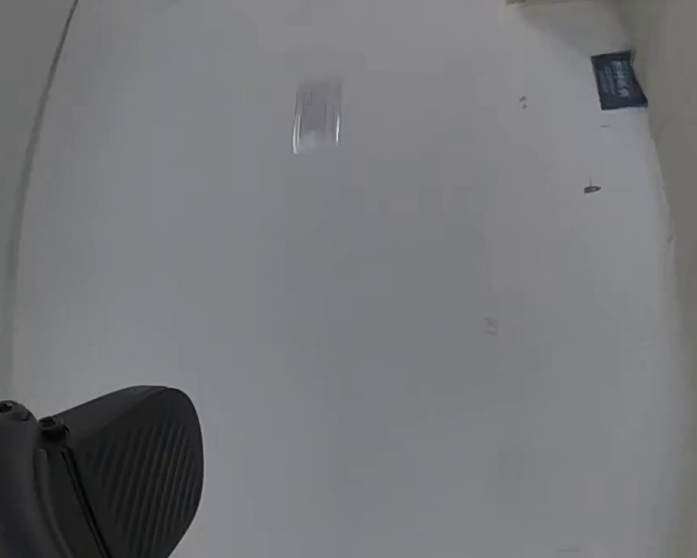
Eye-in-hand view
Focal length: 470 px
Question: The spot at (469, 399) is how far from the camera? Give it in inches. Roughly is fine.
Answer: Estimated at 46 in.

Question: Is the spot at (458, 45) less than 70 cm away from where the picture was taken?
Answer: no

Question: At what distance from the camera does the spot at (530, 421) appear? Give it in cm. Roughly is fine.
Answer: I'd estimate 111 cm.

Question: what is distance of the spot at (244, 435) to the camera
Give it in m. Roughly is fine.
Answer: About 1.39 m from the camera.

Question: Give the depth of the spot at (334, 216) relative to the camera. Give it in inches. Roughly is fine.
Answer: About 53 in.

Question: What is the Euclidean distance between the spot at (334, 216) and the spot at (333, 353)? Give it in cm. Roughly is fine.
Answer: 38 cm

